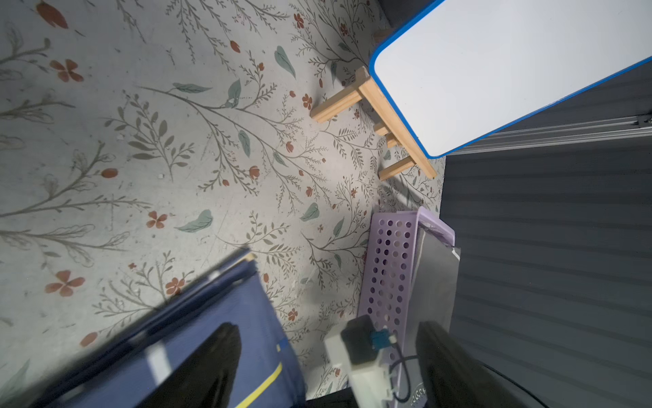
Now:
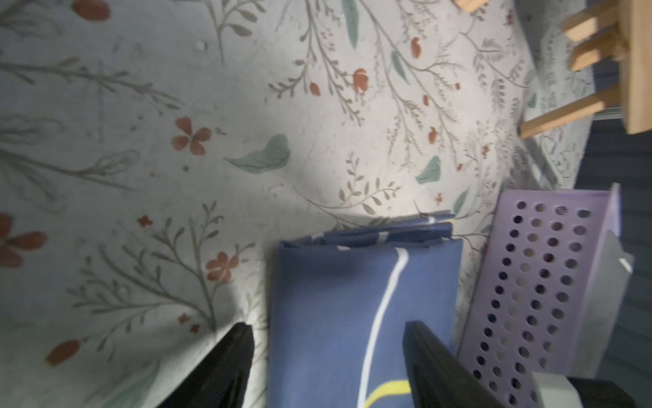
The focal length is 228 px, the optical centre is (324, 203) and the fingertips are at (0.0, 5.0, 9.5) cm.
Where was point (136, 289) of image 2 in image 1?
[127, 302]
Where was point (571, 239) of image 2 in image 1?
[404, 240]
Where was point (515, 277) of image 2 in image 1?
[381, 270]
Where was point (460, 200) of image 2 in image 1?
[338, 226]
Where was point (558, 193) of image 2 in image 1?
[397, 213]
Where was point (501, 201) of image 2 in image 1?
[372, 222]
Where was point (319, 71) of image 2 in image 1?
[227, 173]
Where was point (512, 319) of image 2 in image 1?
[381, 298]
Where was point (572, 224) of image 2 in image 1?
[404, 231]
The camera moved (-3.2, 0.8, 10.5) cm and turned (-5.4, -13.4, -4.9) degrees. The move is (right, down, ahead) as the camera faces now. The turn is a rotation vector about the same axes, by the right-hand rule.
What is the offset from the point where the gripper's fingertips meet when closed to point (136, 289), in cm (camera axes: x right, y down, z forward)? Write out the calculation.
In image 1: (127, 302)
Lens distortion: small
Without the rotation = (127, 302) rotated by (5.4, 13.4, 4.9) degrees = (204, 253)
Parallax in x = 204 − 136 = 68 px
Pixels from centre = 204 − 324 = -120 px
Depth = (focal length × move right − pixels from centre × move ahead) / parallax = (228 × (-3.2) − (-120) × 10.5) / 68 = (-729.6 − (-1260)) / 68 = 530.4 / 68 = 7.8 cm
Right of the camera ≈ -6.5 cm
Down from the camera ≈ 2.8 cm
From the fingertips = (right, down, depth) − fingertips = (-6.5, 2.8, 7.8) − (0.0, 5.0, 9.5) = (-6.5, -2.2, -1.7) cm
Is that point where the fingertips would close? no
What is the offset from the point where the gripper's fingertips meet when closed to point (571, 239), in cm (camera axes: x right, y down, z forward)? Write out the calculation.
In image 1: (404, 240)
Lens distortion: small
Without the rotation = (404, 240) rotated by (5.4, 13.4, 4.9) degrees = (466, 231)
Parallax in x = 466 − 571 = -105 px
Pixels from centre = 466 − 324 = 142 px
Depth = (focal length × move right − pixels from centre × move ahead) / parallax = (228 × (-3.2) − 142 × 10.5) / (-105) = (-729.6 − 1491) / (-105) = -2220.6 / (-105) = 21.1 cm
Right of the camera ≈ 22.9 cm
Down from the camera ≈ 3.1 cm
From the fingertips = (right, down, depth) − fingertips = (22.9, 3.1, 21.1) − (0.0, 5.0, 9.5) = (22.9, -1.9, 11.6) cm
Is that point where the fingertips would close? no
